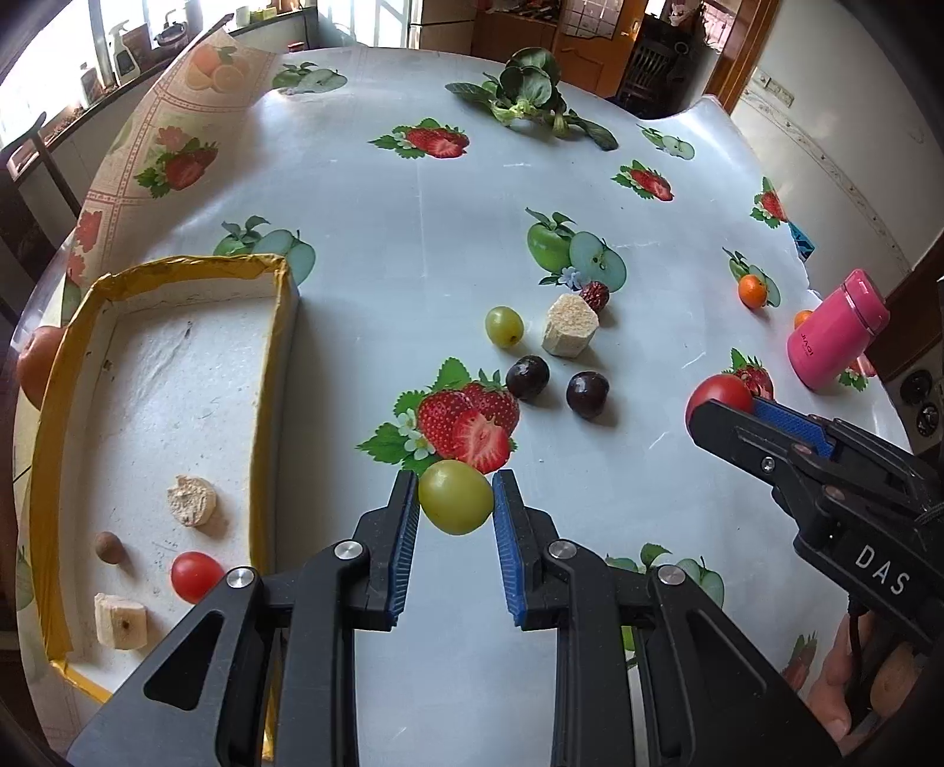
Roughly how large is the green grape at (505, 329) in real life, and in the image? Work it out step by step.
True size ~ 2.7 cm
Edge pixels: (494, 307), (513, 345)
Apparent size = sqrt((513 - 494)**2 + (345 - 307)**2) = 42 px
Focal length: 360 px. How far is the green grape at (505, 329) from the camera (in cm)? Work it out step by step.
Depth = focal length * true size / apparent size = 360 * 2.7 / 42 = 23.1 cm
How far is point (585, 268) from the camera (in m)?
0.271
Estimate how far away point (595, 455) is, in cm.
20.9
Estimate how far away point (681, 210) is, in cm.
32.8
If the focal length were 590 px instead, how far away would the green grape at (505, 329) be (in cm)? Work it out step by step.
Depth = focal length * true size / apparent size = 590 * 2.7 / 42 = 37.9 cm
